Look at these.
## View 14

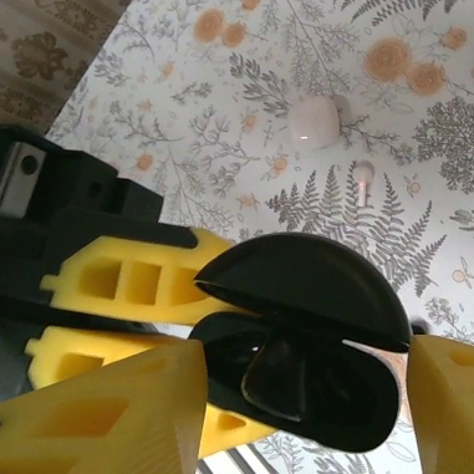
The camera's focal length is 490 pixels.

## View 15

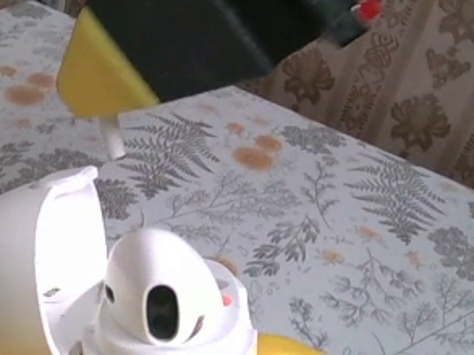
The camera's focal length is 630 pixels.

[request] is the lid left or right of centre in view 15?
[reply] Left
